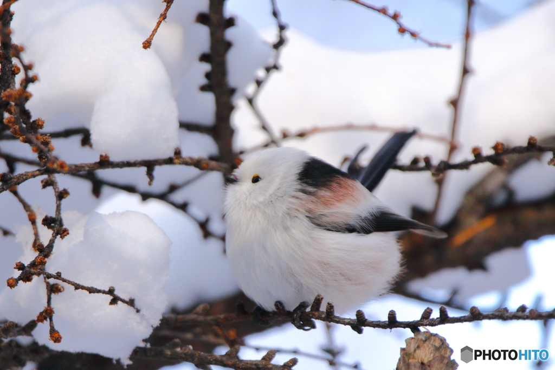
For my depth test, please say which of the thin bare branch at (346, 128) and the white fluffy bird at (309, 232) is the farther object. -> The thin bare branch
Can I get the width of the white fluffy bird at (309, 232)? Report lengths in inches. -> 2.6 inches
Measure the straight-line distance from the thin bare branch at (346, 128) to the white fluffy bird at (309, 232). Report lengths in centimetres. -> 7.3 centimetres
